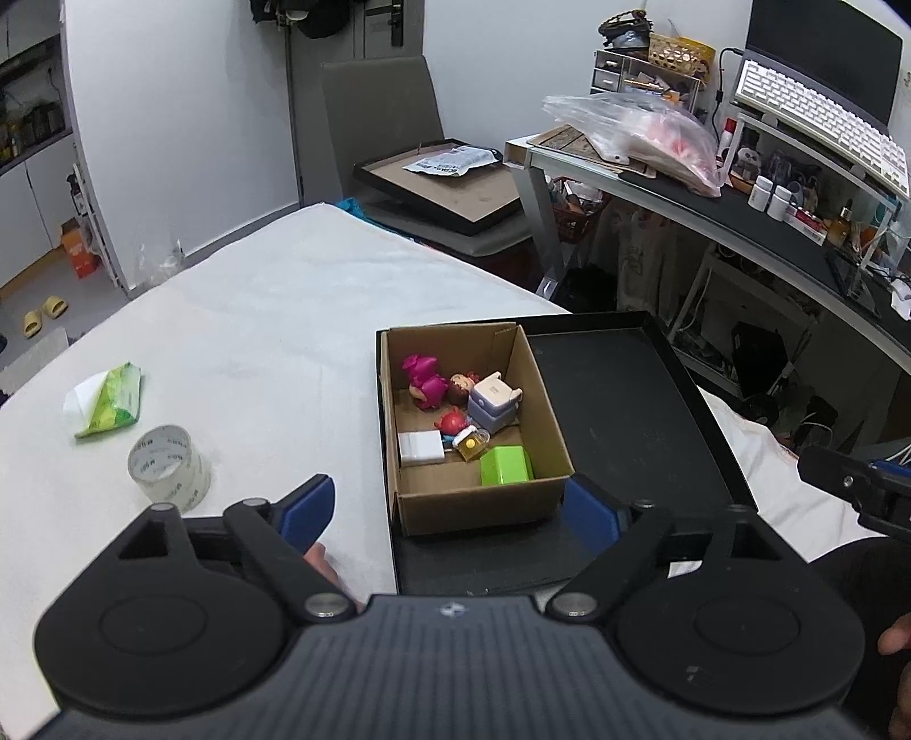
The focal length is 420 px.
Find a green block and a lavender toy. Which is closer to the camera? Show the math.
Green block: pixel (506, 465), depth ≈ 38.0 cm
Lavender toy: pixel (493, 403), depth ≈ 43.3 cm
Comparison: 38.0 < 43.3
Answer: green block
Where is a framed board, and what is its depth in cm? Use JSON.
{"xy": [443, 188], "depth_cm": 91.2}
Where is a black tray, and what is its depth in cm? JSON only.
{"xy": [627, 399], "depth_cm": 51.2}
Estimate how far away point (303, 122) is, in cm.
144.0
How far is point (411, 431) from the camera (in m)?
0.46
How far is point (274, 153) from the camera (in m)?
1.50
